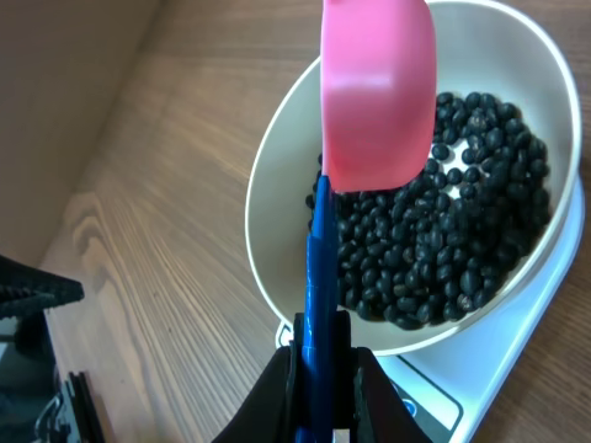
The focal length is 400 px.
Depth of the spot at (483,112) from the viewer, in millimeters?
204 mm
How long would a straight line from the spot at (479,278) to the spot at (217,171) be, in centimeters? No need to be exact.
35 cm
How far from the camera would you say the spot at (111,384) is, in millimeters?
513 mm
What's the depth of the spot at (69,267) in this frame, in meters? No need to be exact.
0.73 m
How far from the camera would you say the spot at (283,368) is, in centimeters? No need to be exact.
8 cm
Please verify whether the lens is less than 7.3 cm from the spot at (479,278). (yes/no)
no
